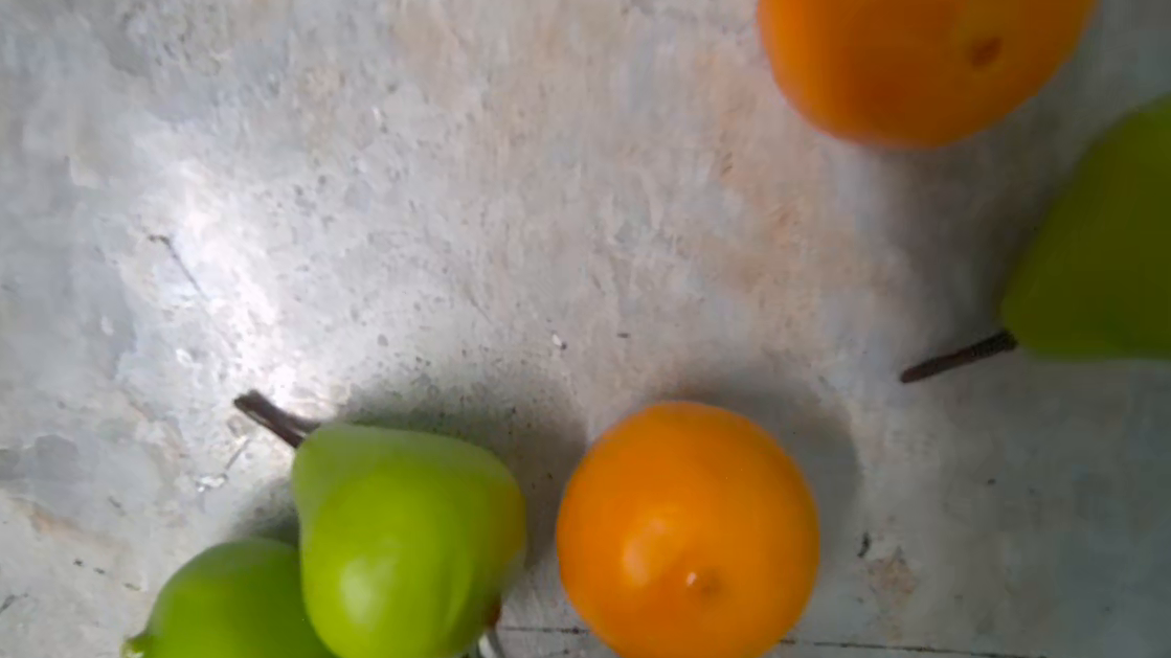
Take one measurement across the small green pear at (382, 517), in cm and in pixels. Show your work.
Actual size ≈ 2.7 cm
Edges: (300, 545), (512, 475)
Apparent size = sqrt((512 - 300)^2 + (545 - 475)^2) = 223 px
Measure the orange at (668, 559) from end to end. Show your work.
Actual size ≈ 3.0 cm
Edges: (595, 633), (781, 448)
Apparent size = sqrt((781 - 595)^2 + (633 - 448)^2) = 262 px
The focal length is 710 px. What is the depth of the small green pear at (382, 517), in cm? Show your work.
Depth = focal length * actual size / apparent size = 710 * 2.7 / 223 = 8.6 cm
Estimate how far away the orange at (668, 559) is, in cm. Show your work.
Depth = focal length * actual size / apparent size = 710 * 3.0 / 262 = 8.1 cm
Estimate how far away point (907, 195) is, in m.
0.10
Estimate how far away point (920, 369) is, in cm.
9.9
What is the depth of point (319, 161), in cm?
9.7
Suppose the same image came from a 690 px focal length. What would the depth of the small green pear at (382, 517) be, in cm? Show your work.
Depth = focal length * actual size / apparent size = 690 * 2.7 / 223 = 8.4 cm
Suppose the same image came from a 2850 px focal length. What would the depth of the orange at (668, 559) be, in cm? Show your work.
Depth = focal length * actual size / apparent size = 2850 * 3.0 / 262 = 32.6 cm
